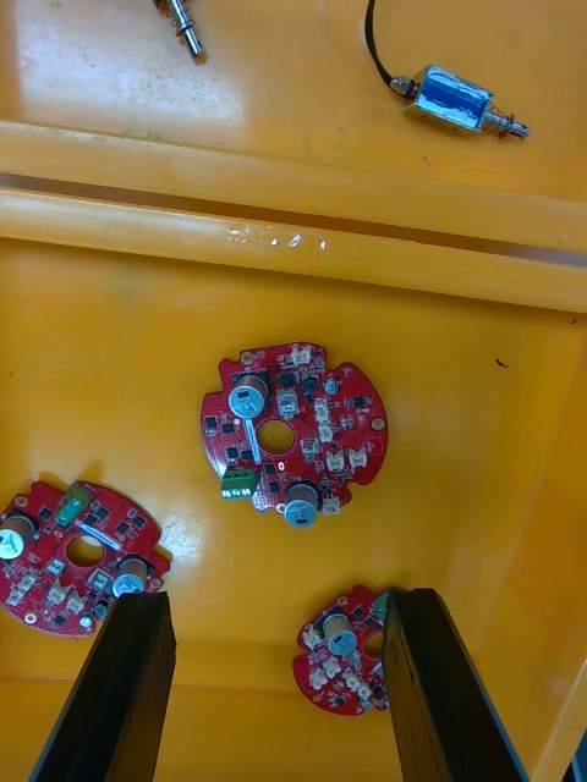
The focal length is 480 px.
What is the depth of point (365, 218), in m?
0.15
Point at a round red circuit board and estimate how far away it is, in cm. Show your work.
Pixel: (339, 428)
Endpoints: (202, 428), (387, 428)
Apparent size = 387 − 202 = 185 px
Actual size ≈ 9.0 cm
Depth = focal length × actual size ÷ apparent size = 480 × 9.0 ÷ 185 = 23.4 cm
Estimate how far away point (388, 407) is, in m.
0.24
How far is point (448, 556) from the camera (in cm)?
27.6
